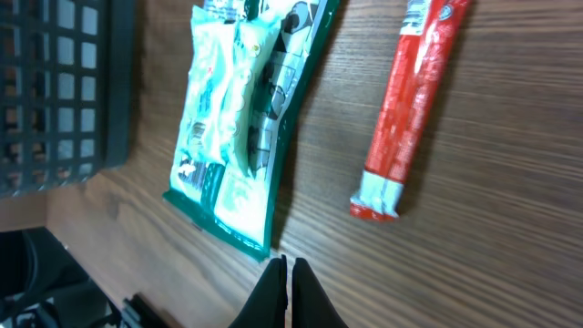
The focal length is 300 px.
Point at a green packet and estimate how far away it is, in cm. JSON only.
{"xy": [225, 199], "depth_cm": 26.4}
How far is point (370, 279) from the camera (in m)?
0.203
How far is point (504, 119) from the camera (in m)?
0.151
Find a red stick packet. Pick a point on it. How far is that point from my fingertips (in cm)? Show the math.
Where the fingertips would meet: pixel (287, 271), depth ≈ 9.5 cm
Red stick packet: pixel (434, 17), depth ≈ 15.7 cm
Forward = object depth − fingertip depth = 15.7 − 9.5 = 6.2 cm
Right of the fingertips ≈ 7.8 cm
Down from the fingertips ≈ -11.3 cm
Straight-line distance = √(forward² + right² + down²) = √(6.2² + 7.8² + (-11.3)²) = 15.1 cm
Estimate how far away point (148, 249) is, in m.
0.385
